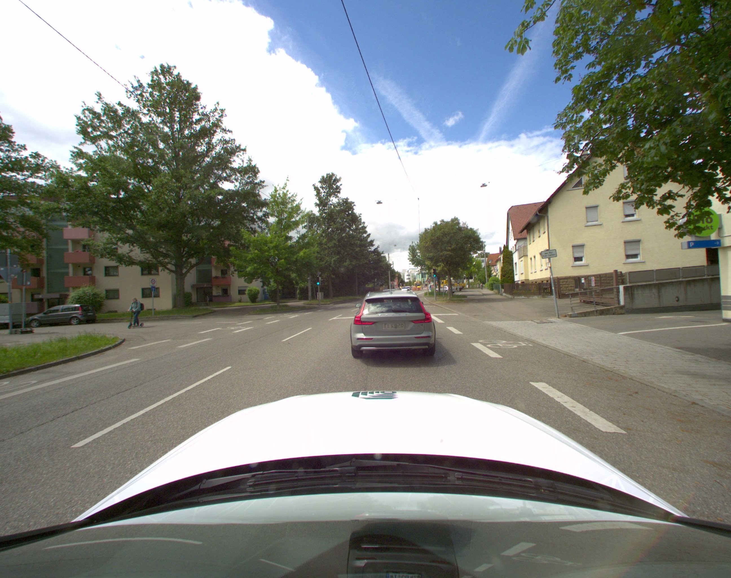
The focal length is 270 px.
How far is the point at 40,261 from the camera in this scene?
30674mm

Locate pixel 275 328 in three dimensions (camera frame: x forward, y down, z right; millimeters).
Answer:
(12890, 1886, -4490)

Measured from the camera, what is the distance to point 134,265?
2681 cm

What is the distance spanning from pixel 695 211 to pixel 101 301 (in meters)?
43.8

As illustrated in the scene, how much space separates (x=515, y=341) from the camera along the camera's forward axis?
7.60 meters

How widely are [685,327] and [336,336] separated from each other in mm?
10716

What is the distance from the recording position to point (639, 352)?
20.0ft

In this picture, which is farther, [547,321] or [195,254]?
[195,254]

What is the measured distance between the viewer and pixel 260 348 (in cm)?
801

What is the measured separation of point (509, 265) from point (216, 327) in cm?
3771

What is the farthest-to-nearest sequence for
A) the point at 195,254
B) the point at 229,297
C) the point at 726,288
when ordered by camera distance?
1. the point at 229,297
2. the point at 195,254
3. the point at 726,288

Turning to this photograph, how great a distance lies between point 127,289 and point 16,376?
33.8 m

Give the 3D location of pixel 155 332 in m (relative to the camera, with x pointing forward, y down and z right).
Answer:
(13.00, 2.11, -10.21)

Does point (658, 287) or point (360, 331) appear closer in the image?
point (360, 331)

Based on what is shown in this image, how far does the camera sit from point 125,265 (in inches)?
1084

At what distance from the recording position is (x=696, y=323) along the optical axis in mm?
9007

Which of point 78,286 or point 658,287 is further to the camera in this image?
point 78,286

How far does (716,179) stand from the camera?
15.1ft

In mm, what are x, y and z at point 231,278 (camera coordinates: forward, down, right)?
(40357, -1235, -20540)

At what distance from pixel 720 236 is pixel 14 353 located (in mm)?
21893

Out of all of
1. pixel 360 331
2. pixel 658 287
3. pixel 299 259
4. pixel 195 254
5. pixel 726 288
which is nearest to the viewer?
pixel 360 331

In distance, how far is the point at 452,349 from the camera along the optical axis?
22.0 ft

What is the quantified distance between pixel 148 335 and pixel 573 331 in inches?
662
